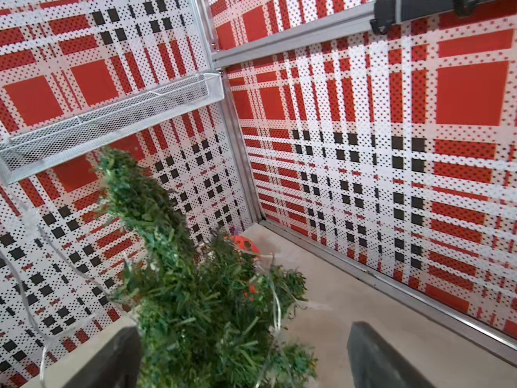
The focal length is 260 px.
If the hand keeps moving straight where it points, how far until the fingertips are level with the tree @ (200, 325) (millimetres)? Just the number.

82

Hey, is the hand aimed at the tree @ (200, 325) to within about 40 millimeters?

no

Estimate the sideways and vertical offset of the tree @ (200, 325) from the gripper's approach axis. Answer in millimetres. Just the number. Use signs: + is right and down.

(-33, 90)

